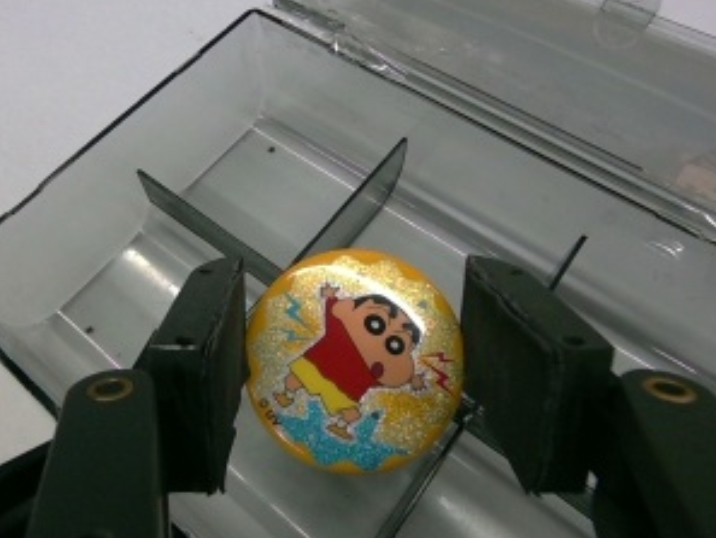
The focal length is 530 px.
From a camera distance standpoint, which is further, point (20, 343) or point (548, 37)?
point (548, 37)

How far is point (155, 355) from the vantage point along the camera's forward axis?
0.215 ft

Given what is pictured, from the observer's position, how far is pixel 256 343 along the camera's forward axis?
0.09 m

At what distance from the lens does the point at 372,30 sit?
0.16 meters

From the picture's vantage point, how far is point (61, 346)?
155mm

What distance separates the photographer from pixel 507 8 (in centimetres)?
22.5

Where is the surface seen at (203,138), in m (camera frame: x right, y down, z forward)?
(-0.053, -0.045, 0.175)

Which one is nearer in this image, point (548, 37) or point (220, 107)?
point (220, 107)

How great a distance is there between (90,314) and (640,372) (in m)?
0.15

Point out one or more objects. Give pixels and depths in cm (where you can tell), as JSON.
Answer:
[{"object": "clear grey box", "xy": [100, 252]}, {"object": "lid", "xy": [570, 83], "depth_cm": 20.6}, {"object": "round badge", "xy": [355, 360], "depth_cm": 8.5}]

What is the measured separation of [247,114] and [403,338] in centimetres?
13.3

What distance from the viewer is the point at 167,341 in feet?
0.22

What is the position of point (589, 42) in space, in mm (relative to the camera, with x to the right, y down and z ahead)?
(92, -90, 216)

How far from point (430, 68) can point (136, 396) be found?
12.5 cm

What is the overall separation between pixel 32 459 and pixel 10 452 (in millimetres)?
104

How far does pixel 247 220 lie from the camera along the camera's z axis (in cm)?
17.6

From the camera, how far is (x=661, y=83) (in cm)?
20.6

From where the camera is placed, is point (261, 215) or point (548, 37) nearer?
point (261, 215)
